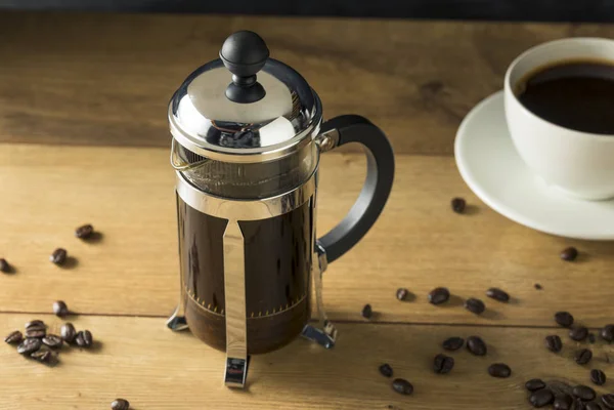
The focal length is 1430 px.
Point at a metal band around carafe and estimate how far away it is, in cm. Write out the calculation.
Position in the image: (245, 205)
Edges: (183, 201), (308, 200)
Size in pixels = sqrt((308 - 183)**2 + (201 - 200)**2) = 125 px
Actual size ~ 6.7 cm
Depth = focal length * actual size / size in pixels = 1430 * 6.7 / 125 = 76.6 cm
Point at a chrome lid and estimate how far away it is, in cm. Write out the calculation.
Position in the image: (244, 106)
Edges: (169, 109), (319, 103)
Size in pixels = sqrt((319 - 169)**2 + (109 - 103)**2) = 150 px
Actual size ~ 7.8 cm
Depth = focal length * actual size / size in pixels = 1430 * 7.8 / 150 = 74.4 cm
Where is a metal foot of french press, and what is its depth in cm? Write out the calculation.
Position in the image: (323, 323)
Edges: (317, 244), (322, 345)
Size in pixels = sqrt((322 - 317)**2 + (345 - 244)**2) = 101 px
Actual size ~ 6.1 cm
Depth = focal length * actual size / size in pixels = 1430 * 6.1 / 101 = 86.4 cm
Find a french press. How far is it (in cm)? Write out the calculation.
Position in the image: (260, 203)
Edges: (242, 384), (263, 43)
Size in pixels = sqrt((263 - 242)**2 + (384 - 43)**2) = 342 px
Actual size ~ 18.6 cm
Depth = focal length * actual size / size in pixels = 1430 * 18.6 / 342 = 77.8 cm
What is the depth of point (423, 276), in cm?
90.4
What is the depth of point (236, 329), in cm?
81.3
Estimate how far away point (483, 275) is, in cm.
90.7
